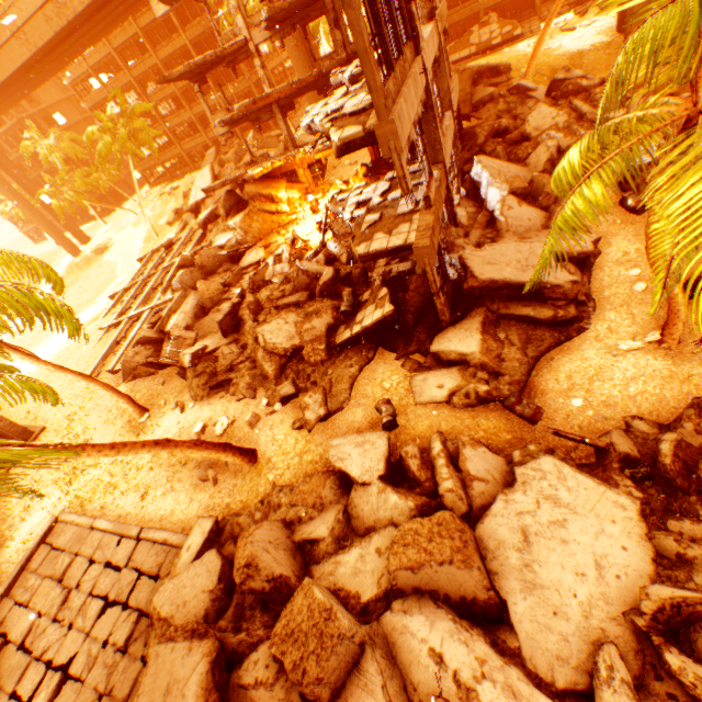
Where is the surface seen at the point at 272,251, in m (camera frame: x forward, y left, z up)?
(21.08, 4.71, 5.96)

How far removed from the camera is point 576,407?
375 inches

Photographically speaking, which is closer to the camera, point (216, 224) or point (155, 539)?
point (155, 539)

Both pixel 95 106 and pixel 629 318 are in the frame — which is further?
pixel 95 106

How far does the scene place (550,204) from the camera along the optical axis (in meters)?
13.7

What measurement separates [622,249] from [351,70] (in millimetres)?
11485

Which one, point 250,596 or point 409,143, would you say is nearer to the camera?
point 250,596

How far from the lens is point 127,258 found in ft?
153

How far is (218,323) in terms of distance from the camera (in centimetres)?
1536

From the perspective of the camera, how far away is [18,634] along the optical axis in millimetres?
10781

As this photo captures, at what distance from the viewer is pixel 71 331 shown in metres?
6.99

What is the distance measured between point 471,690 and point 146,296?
92.6 ft

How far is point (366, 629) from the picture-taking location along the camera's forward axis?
5840mm

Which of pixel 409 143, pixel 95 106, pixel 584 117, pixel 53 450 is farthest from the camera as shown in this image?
pixel 95 106

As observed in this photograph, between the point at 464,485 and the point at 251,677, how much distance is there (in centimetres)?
549

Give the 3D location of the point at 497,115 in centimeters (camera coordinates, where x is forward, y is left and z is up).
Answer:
(1942, -810, 1302)

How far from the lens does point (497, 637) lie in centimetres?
595

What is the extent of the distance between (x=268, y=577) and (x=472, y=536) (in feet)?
13.8

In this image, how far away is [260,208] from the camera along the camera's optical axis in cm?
2314

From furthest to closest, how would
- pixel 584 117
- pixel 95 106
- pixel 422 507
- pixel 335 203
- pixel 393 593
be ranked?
1. pixel 95 106
2. pixel 584 117
3. pixel 335 203
4. pixel 422 507
5. pixel 393 593

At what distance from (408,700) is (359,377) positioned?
27.2 ft

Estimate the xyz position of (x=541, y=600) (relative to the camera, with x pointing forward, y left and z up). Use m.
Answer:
(6.12, -3.32, -4.35)

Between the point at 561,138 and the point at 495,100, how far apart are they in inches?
324
